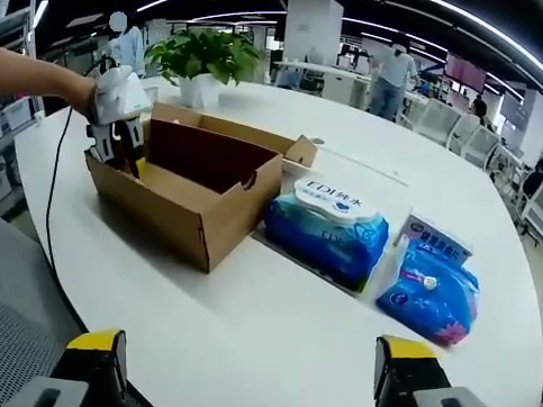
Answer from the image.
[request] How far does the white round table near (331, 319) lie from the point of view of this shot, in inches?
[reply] It's 8.8 inches away.
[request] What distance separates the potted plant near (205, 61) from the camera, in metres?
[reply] About 0.633 metres.
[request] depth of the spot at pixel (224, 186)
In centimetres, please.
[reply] I'd say 38.0 centimetres.
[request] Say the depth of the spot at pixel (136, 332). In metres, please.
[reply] I'd estimate 0.183 metres.
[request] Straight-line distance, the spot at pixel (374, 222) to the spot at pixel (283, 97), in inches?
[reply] Straight line: 34.7 inches.
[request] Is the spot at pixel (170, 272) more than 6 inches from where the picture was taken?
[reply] yes
